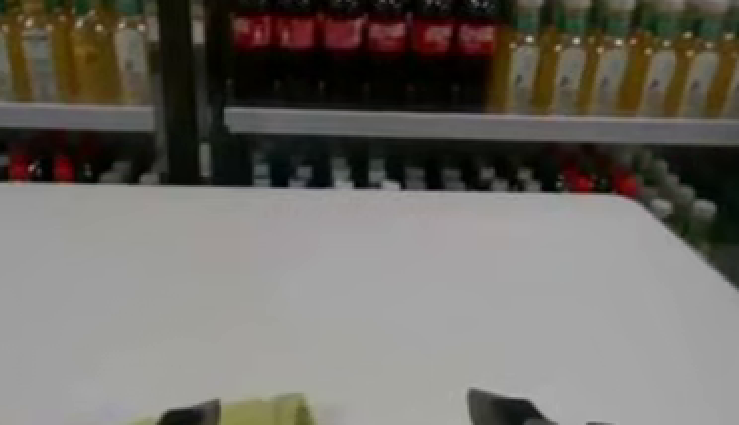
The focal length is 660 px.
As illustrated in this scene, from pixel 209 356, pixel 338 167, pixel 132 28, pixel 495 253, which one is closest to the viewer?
pixel 209 356

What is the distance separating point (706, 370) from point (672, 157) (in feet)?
3.483

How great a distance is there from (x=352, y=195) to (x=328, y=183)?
2.070ft

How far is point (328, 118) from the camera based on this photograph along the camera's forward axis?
3.518 ft

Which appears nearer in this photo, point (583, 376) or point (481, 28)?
point (583, 376)

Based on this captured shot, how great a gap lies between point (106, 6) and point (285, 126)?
1.092ft

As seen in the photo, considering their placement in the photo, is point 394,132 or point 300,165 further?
point 300,165

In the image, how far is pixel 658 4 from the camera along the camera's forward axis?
3.533 ft

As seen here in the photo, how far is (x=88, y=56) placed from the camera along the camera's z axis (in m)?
1.041

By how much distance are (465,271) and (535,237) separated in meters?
0.092

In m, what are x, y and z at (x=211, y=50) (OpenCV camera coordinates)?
(-0.235, -0.237, 0.985)

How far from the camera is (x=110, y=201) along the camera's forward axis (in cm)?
55.6

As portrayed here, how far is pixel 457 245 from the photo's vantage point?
52.6 cm

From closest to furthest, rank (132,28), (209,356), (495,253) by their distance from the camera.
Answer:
(209,356) → (495,253) → (132,28)

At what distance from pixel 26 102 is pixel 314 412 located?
927 millimetres

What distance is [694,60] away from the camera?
110.0 cm

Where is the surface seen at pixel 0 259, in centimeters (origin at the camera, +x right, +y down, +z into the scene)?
(-26.6, 3.4, 45.7)

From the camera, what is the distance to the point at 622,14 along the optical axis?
3.509ft

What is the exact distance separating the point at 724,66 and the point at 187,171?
2.866 feet

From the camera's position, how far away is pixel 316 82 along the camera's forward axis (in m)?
1.090

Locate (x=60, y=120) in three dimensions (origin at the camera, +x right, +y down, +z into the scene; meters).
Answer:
(-0.494, -0.146, 1.039)

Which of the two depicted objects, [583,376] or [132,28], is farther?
[132,28]

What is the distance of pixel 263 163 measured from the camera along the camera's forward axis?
126.3 centimetres
